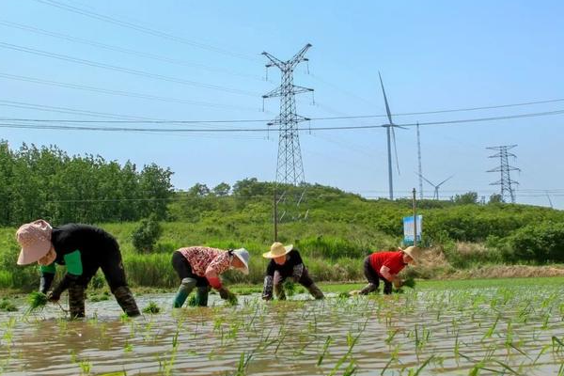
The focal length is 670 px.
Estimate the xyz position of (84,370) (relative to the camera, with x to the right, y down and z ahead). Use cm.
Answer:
(-122, 113, 413)

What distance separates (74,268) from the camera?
819 cm

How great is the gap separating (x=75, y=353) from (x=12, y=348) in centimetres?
86

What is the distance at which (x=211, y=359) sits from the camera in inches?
185

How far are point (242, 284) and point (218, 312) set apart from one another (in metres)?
17.8

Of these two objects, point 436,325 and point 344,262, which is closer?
point 436,325

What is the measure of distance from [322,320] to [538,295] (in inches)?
225

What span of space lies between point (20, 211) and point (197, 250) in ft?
147

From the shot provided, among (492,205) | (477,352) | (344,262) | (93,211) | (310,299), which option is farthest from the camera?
(492,205)

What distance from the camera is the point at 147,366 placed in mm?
4441

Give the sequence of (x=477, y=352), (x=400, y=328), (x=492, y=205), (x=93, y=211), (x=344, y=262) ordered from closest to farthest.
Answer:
(x=477, y=352) < (x=400, y=328) < (x=344, y=262) < (x=93, y=211) < (x=492, y=205)

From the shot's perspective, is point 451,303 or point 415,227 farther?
point 415,227

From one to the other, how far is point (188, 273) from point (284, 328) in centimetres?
382

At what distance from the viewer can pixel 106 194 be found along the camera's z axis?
55.3m

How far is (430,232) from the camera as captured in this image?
4998 centimetres

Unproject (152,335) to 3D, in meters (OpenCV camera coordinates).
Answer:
(-1.22, 1.39, 6.36)

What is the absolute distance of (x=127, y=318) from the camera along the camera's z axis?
328 inches

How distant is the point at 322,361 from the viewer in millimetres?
4428

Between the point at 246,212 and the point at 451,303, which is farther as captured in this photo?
the point at 246,212

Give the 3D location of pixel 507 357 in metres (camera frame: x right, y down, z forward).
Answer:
(1.50, 1.13, 4.47)

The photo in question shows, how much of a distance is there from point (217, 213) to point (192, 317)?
4728cm

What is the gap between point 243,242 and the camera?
3781 cm

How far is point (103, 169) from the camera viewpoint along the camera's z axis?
193 feet
